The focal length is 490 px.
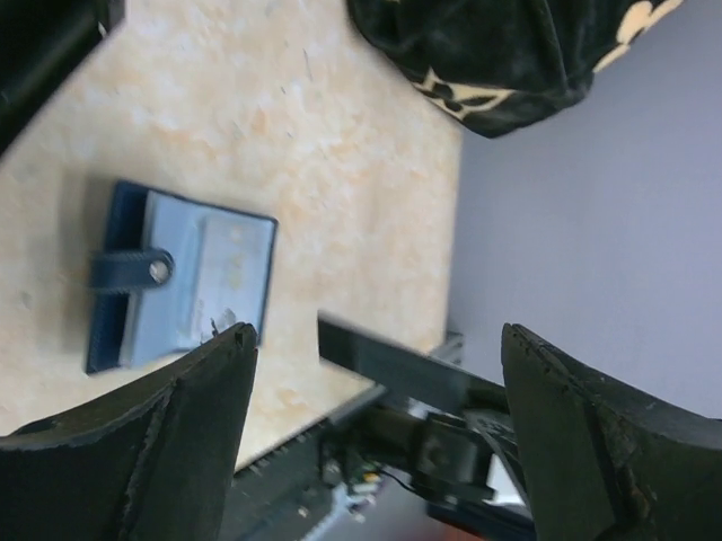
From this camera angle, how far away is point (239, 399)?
130mm

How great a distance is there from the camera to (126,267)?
24.5 cm

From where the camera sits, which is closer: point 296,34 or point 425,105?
point 296,34

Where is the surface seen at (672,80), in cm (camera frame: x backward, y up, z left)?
(-62.1, 25.0, -41.0)

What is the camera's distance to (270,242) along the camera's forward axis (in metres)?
0.384

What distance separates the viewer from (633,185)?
0.659 metres

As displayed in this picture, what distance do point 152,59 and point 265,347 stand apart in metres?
0.229

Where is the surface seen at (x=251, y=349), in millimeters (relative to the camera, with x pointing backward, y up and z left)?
(-142, -23, 32)

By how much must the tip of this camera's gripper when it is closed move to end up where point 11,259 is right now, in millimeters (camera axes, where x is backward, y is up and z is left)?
(-92, 25, 175)

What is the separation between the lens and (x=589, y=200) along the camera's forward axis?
694 millimetres

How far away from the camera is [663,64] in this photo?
62.5cm

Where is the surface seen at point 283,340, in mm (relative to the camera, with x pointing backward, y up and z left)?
(-430, -62, 68)

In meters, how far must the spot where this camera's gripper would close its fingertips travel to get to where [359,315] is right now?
0.390

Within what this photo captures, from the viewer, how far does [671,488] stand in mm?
61

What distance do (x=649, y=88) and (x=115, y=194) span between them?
674mm

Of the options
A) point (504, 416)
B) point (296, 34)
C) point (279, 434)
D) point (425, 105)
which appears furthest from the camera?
point (425, 105)

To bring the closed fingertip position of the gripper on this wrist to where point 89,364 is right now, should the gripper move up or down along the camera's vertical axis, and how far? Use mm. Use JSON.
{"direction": "down", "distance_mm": 29}

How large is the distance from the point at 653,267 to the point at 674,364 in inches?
5.40

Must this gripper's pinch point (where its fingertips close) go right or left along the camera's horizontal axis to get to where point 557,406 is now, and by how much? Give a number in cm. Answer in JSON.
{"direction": "right", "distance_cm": 3.6}

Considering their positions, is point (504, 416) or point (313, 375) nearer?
point (504, 416)

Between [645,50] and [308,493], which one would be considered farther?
[645,50]

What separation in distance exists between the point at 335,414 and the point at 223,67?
1.164 ft

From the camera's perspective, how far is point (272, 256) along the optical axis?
0.389 meters

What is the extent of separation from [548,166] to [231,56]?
0.533 meters

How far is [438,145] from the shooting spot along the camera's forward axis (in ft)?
2.140

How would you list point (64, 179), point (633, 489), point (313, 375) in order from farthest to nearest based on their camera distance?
point (313, 375) > point (64, 179) > point (633, 489)

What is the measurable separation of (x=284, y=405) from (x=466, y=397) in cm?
27.8
